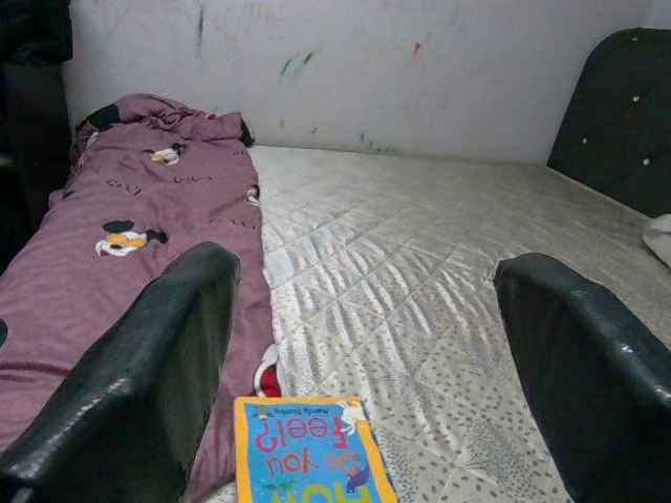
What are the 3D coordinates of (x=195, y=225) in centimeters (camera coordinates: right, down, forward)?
(-26.5, -4.2, 80.4)

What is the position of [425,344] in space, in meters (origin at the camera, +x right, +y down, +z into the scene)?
(0.132, 0.143, 0.639)

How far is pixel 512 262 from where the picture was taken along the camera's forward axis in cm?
10.0

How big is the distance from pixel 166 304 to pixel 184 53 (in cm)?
138.2

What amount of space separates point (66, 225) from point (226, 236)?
28.4cm

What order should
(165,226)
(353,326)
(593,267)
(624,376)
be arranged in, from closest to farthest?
(624,376)
(353,326)
(165,226)
(593,267)

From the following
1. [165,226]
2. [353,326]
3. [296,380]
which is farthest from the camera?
[165,226]

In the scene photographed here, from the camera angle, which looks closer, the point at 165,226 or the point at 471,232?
the point at 165,226

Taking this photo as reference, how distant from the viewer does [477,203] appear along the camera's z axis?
122.4cm

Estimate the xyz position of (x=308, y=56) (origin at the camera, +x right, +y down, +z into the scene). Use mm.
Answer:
(-86, -604, 1339)

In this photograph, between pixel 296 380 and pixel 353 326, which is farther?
pixel 353 326

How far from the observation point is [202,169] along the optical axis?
3.440 ft

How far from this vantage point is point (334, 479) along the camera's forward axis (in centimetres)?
41.6

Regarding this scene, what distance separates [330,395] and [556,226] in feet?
2.986

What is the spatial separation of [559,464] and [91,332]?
58.1 centimetres

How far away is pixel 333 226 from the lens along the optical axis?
3.101 ft

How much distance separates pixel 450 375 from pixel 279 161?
883 mm

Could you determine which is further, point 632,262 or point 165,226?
point 632,262

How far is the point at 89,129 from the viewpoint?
1195 millimetres

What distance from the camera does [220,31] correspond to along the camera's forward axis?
124.8 centimetres

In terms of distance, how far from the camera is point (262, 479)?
397 millimetres

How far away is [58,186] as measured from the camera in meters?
1.169

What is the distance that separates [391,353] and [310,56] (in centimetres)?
106.1
